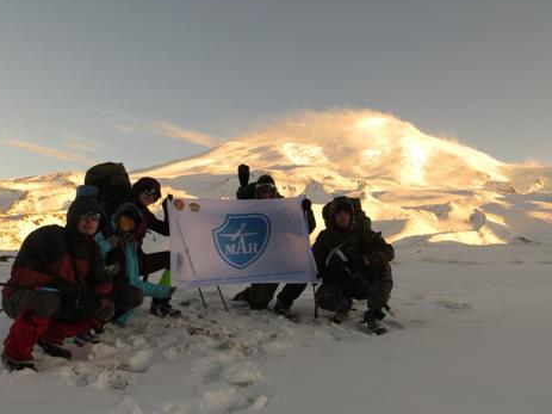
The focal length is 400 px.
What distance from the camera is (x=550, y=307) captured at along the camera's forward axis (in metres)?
4.86

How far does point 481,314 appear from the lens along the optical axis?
461cm

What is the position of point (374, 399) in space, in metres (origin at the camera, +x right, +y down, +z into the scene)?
(0.59, 1.16, 2.41)

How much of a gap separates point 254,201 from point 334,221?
1.10 meters

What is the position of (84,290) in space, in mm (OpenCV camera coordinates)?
(-1553, 676, 3082)

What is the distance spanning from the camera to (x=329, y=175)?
142 feet

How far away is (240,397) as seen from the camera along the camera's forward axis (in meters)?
2.44

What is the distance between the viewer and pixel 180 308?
4.73 meters

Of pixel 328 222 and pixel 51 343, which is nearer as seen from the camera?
pixel 51 343

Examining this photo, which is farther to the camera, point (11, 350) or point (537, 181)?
point (537, 181)

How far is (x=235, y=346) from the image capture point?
3374 mm

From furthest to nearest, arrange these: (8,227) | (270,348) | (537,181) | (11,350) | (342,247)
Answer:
1. (537,181)
2. (8,227)
3. (342,247)
4. (270,348)
5. (11,350)

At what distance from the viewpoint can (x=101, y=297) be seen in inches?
126

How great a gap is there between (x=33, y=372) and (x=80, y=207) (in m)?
1.28

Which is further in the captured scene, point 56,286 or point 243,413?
point 56,286

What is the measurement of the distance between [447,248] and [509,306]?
9.33 meters

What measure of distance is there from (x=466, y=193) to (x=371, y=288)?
3464 centimetres

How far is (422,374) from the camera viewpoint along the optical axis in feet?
9.24

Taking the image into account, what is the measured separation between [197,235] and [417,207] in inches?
1097

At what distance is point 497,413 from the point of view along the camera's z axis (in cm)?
223

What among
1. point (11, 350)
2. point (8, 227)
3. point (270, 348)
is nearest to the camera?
point (11, 350)

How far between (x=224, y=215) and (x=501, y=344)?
3178 millimetres

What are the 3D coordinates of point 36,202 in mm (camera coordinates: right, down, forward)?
(-17333, -337, 27467)
